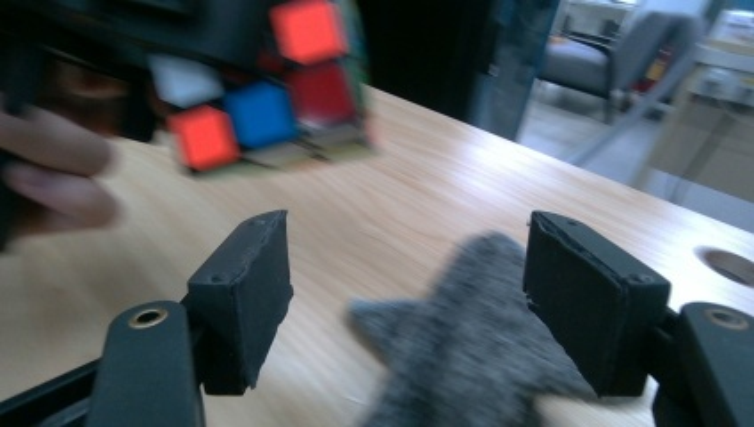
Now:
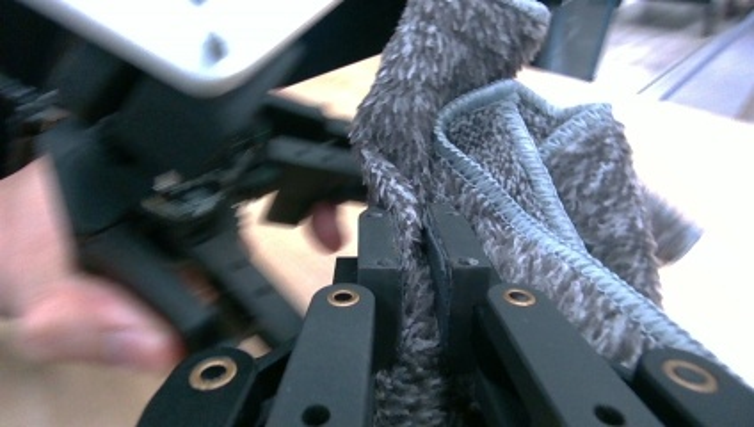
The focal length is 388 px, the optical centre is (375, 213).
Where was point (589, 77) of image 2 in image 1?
[514, 139]
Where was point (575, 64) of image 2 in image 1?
[501, 128]
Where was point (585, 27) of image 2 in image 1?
[509, 99]
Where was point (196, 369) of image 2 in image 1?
on the gripper
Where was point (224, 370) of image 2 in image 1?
on the gripper
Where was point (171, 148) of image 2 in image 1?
out of view
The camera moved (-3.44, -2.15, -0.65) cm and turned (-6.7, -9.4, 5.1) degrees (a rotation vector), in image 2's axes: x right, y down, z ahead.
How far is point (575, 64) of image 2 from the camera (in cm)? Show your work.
In image 1: (501, 128)
Lens distortion: small
With the camera's turn undone = (501, 128) rotated by (6.7, 9.4, -5.1) degrees = (571, 56)
Disparity in y = 56 - 64 = -8 px, too small to triangulate
Depth by eye ≈ 168.6 cm
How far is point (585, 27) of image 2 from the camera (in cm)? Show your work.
In image 1: (509, 99)
Lens distortion: small
With the camera's turn undone = (509, 99) rotated by (6.7, 9.4, -5.1) degrees = (579, 21)
Disparity in x = 579 - 585 = -6 px, too small to triangulate
Depth by eye ≈ 159.7 cm
